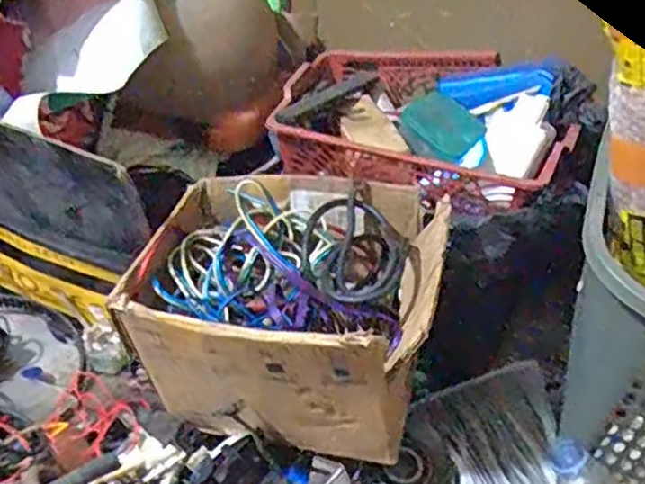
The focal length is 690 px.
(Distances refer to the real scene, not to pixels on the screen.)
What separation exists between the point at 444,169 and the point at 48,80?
0.45m

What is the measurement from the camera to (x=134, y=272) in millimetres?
694

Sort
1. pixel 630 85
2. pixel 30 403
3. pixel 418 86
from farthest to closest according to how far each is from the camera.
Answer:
1. pixel 418 86
2. pixel 30 403
3. pixel 630 85

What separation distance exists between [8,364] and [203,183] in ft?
1.19

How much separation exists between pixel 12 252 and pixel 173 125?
0.28 metres

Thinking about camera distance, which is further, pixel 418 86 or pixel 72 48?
pixel 418 86

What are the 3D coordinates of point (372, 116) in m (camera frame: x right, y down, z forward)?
(0.063, -0.156, 0.859)

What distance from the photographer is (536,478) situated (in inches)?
30.18

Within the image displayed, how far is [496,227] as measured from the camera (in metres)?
0.78

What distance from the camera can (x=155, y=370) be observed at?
2.340ft

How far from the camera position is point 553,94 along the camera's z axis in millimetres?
806

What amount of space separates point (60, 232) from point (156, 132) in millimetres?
171

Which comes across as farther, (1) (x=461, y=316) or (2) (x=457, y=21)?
(2) (x=457, y=21)

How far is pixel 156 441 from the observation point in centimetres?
77.5

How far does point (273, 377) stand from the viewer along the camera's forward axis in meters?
0.65

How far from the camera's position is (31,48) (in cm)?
75.6

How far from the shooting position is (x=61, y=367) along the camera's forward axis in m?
0.93

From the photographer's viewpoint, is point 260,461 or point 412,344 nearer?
point 412,344

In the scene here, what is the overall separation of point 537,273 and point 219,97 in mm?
457

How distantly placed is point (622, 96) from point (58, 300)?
2.481 ft

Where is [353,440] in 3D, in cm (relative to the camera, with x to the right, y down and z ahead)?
(3.1, 20.4, 71.1)

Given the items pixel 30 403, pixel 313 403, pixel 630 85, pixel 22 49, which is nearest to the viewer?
pixel 630 85

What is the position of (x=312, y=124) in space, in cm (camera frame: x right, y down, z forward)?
(-1.2, -14.5, 85.6)
